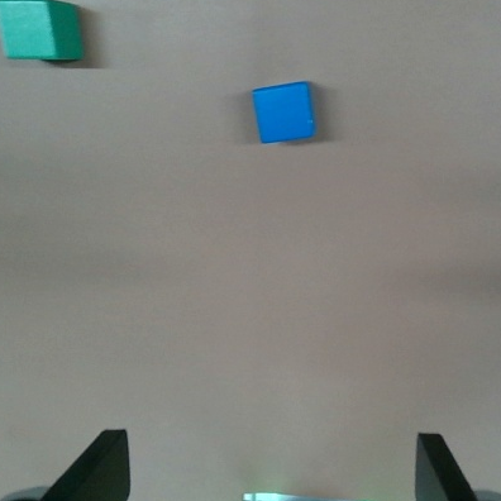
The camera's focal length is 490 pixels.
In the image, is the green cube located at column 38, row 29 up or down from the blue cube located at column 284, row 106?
Up.

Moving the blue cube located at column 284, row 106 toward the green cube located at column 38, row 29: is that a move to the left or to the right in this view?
Left.

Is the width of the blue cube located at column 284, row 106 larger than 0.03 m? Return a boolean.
True

